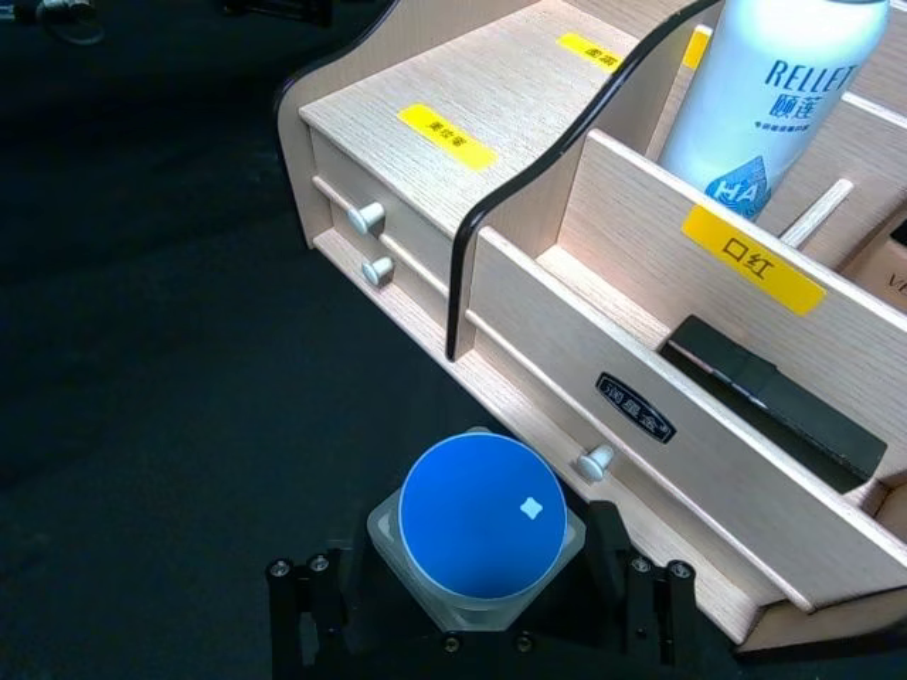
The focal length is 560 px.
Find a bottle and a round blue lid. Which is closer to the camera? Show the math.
Bottle: pixel (782, 60), depth ≈ 15.6 cm
Round blue lid: pixel (483, 509), depth ≈ 17.7 cm
Compare the depths: 15.6 < 17.7
Closer to the camera: bottle
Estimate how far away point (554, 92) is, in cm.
26.0
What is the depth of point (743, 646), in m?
0.200
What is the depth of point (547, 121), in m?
0.248
